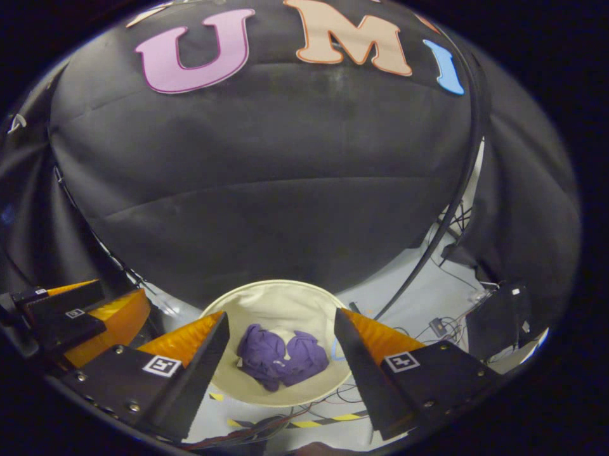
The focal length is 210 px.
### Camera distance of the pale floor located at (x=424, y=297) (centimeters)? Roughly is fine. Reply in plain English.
Roughly 121 cm.

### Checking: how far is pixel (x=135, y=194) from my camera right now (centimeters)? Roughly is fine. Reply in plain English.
Looks like 38 cm.

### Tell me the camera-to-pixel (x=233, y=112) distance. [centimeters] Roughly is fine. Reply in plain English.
About 36 cm.

